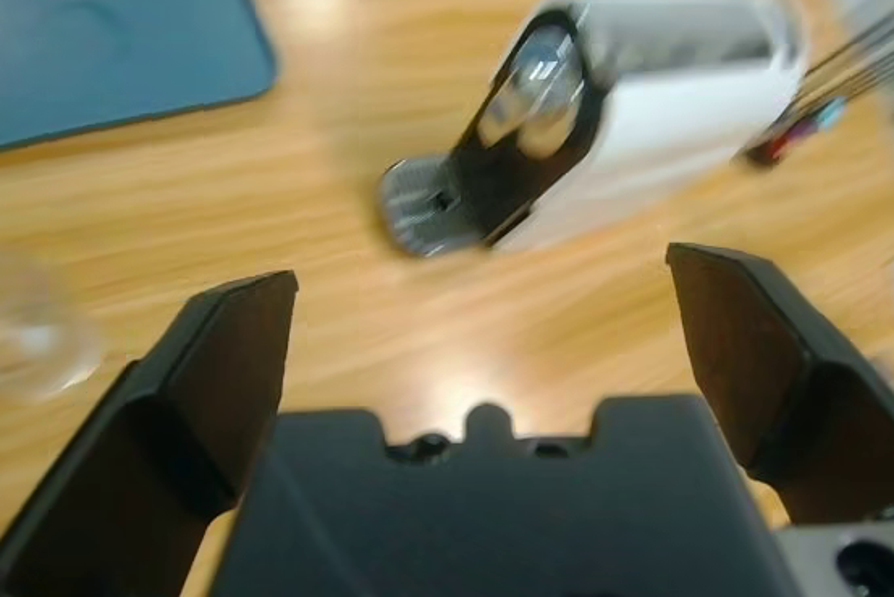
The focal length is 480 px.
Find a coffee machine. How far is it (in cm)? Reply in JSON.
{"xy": [657, 107], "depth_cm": 27.4}
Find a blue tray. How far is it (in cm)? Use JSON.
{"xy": [99, 25], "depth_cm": 35.7}
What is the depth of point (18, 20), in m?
0.335
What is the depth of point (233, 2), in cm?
40.2
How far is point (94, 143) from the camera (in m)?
0.342
